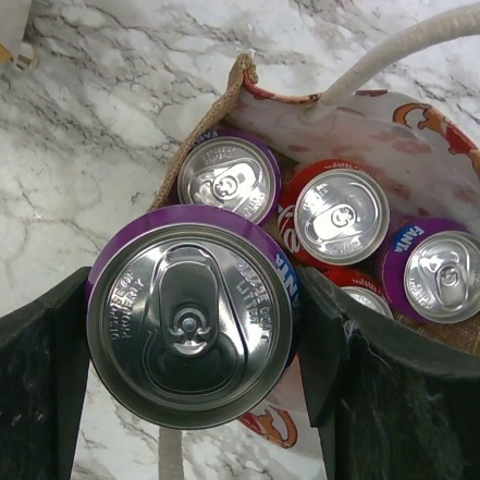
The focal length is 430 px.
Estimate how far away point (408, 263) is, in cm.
24.7
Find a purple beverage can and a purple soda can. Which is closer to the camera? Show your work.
Purple beverage can: pixel (435, 268), depth ≈ 24.6 cm
Purple soda can: pixel (194, 314), depth ≈ 11.3 cm
Depths: 11.3 < 24.6
Answer: purple soda can
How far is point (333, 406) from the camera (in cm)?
9.5
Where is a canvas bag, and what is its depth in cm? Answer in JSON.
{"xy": [433, 172], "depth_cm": 24.0}
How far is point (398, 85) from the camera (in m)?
0.345
